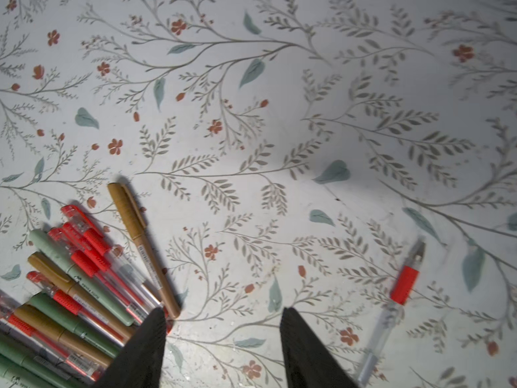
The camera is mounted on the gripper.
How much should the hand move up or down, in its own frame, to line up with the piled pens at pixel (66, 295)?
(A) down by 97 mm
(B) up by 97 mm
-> (A)
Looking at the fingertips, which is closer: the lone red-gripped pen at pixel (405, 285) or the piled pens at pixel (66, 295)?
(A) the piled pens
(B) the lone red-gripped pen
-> (B)
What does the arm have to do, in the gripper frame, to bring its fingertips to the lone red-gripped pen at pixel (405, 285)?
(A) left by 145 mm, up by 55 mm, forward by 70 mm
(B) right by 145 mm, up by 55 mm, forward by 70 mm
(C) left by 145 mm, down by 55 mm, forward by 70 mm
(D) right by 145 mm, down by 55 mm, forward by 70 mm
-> (D)
